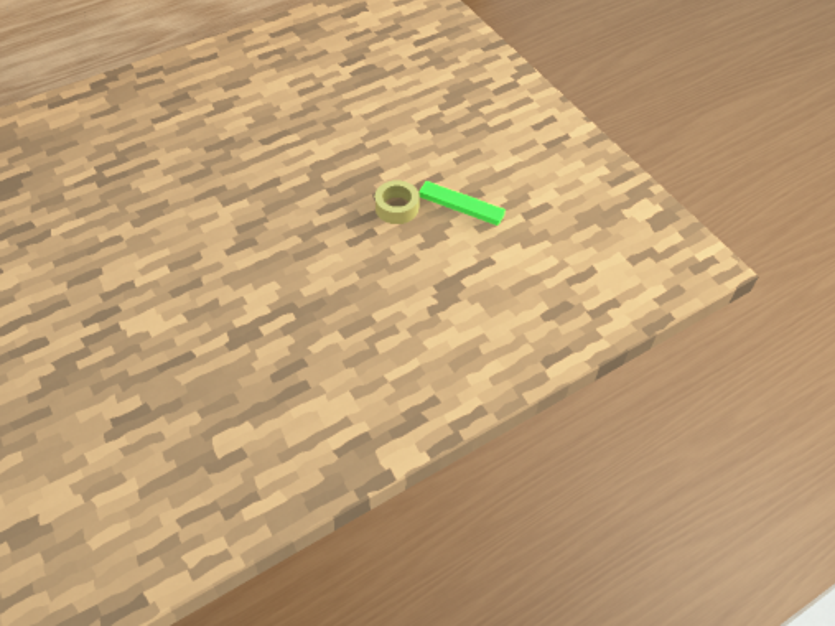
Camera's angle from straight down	36°
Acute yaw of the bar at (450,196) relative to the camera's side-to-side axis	26°
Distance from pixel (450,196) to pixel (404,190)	5 cm
